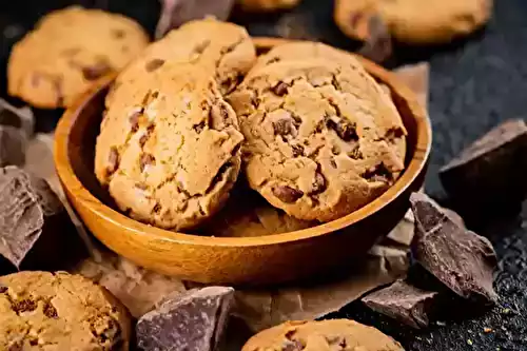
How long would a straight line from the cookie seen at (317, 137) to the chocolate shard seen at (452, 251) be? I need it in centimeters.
6.7 centimetres
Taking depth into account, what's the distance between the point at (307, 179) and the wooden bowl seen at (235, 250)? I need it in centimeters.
3.8 centimetres
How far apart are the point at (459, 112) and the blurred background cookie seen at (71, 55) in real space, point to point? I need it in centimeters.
18.8 centimetres
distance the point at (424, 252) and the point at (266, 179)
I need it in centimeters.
6.6 centimetres
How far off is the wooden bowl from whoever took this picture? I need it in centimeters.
44.6 centimetres
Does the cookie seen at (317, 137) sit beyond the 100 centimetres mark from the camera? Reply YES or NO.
NO
